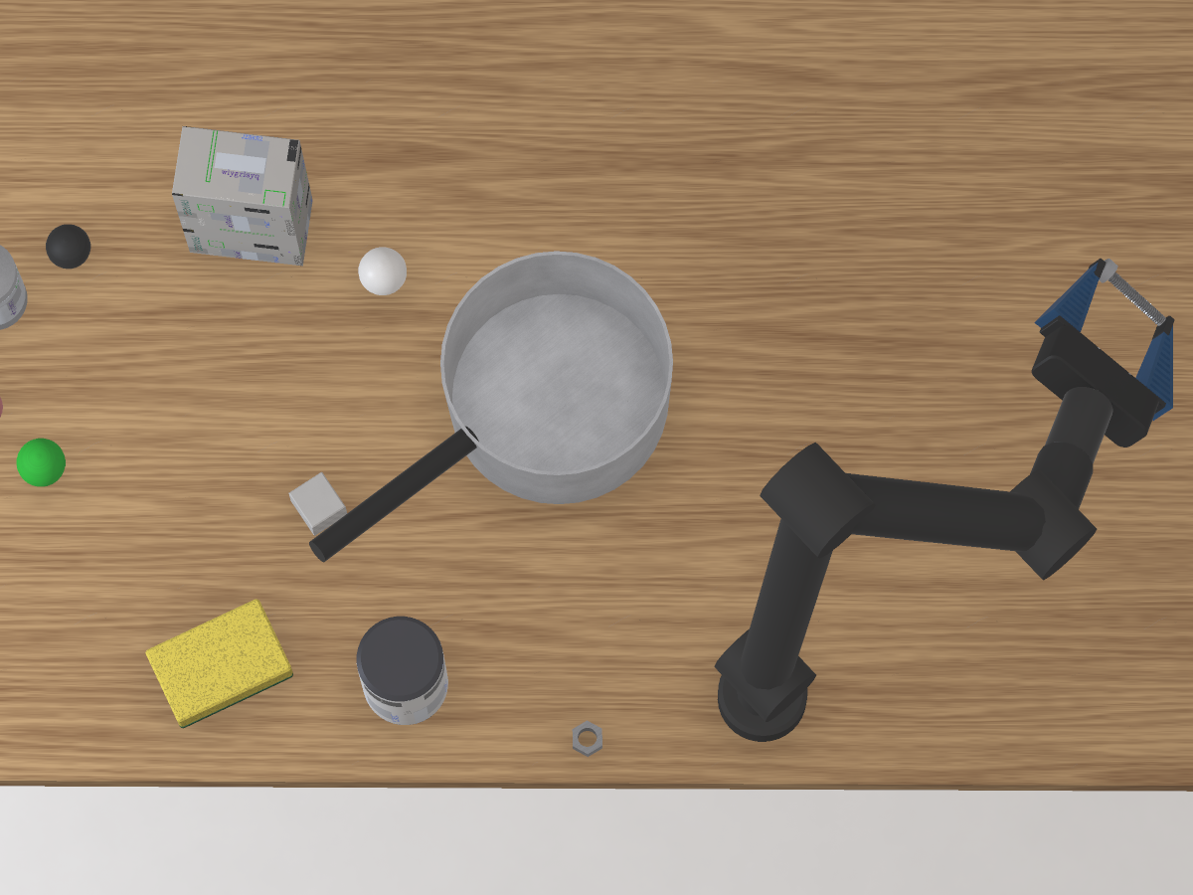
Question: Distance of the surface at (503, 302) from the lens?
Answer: The depth is 14 feet.

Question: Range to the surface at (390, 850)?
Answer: It's roughly 16 feet from the lens.

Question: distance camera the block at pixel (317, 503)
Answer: 14 feet, roughly.

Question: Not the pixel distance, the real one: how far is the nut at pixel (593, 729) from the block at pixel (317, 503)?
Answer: ~1 foot

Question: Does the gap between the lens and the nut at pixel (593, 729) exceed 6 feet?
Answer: yes

